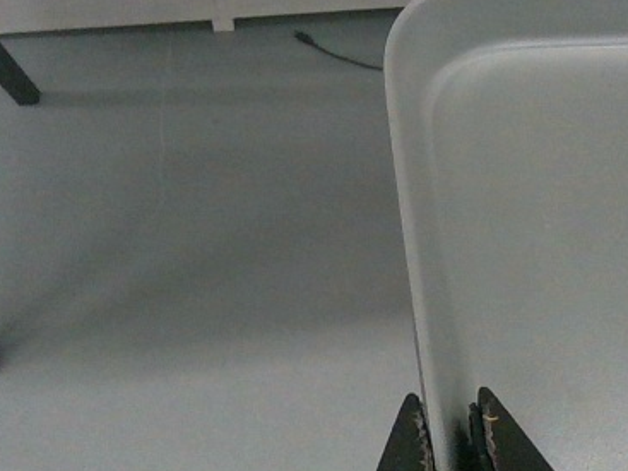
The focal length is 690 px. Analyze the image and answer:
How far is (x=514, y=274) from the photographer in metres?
0.117

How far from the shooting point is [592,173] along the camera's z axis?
13.0cm

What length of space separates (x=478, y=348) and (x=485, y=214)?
29 millimetres

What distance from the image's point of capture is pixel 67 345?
1.035 meters

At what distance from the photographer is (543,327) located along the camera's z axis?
11.0 centimetres

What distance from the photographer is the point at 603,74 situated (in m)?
0.144

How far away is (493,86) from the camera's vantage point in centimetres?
14.4

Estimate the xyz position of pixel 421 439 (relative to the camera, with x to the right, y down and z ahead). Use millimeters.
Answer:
(13, 24, 81)

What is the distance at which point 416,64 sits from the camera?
141mm

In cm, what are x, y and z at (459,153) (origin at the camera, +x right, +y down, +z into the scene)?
(2.9, -1.6, 13.5)

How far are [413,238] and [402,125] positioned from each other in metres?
0.029

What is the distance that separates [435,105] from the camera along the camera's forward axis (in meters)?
0.142

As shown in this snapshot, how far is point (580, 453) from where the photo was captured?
9.9 centimetres

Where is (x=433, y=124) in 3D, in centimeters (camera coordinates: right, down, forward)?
(2.4, -2.3, 13.9)

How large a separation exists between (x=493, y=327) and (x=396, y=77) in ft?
0.178
